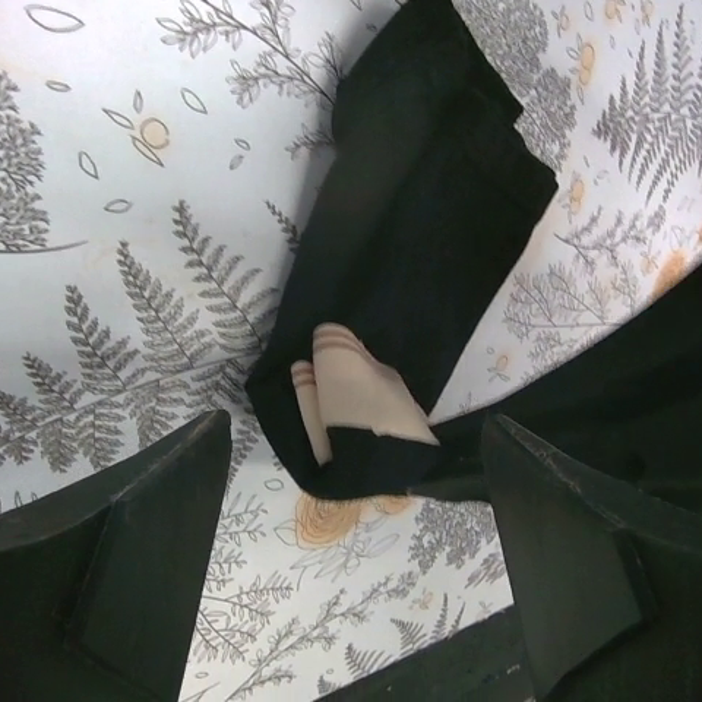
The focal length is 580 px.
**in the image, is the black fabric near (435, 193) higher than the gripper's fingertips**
yes

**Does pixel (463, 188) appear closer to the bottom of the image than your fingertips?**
no

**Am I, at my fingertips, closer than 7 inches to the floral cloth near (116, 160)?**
yes

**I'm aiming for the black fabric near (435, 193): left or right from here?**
right

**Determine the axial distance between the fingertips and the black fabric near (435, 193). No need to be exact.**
9 centimeters

